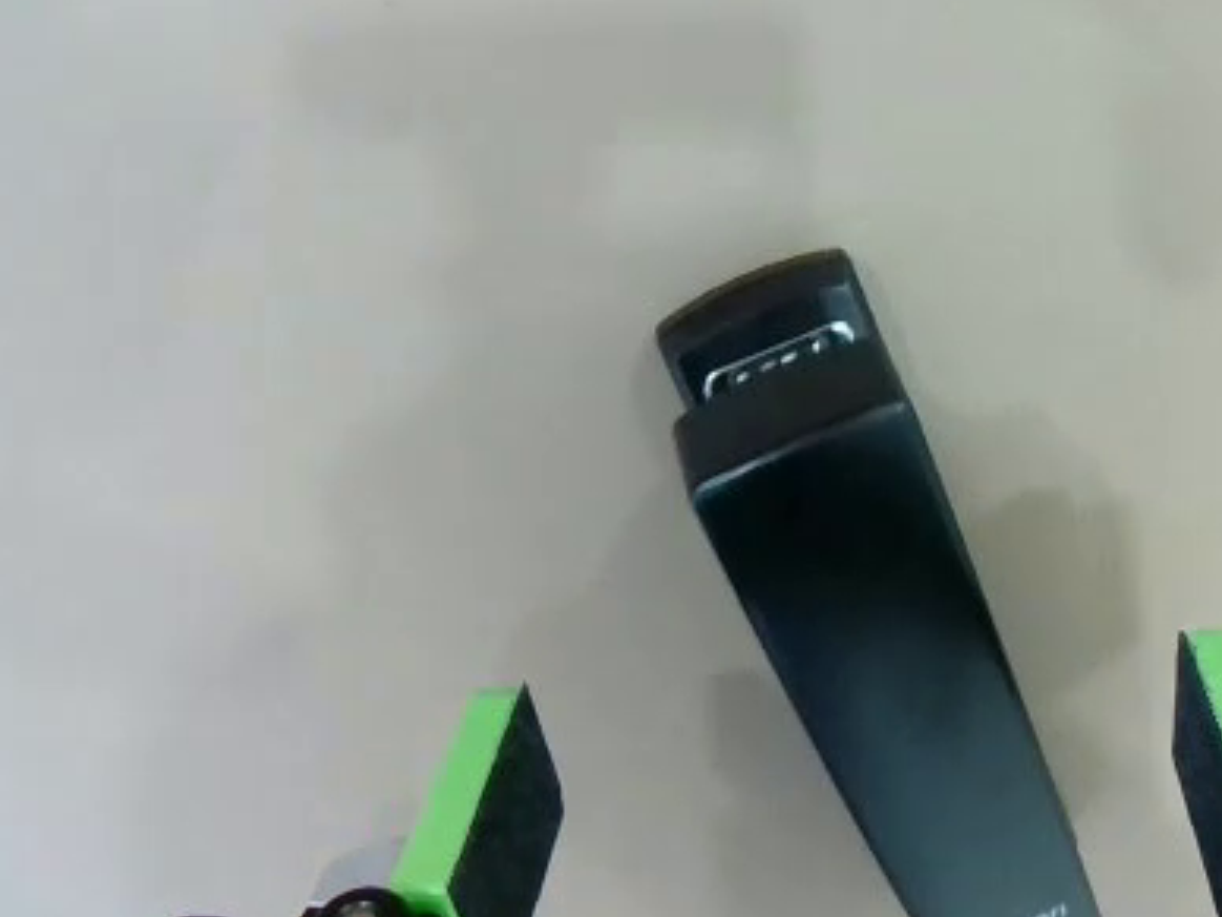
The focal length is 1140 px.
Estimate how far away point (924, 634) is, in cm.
13.5
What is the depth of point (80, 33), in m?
0.164
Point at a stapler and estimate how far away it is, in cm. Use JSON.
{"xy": [870, 634], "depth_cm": 13.4}
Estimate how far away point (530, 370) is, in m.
0.180
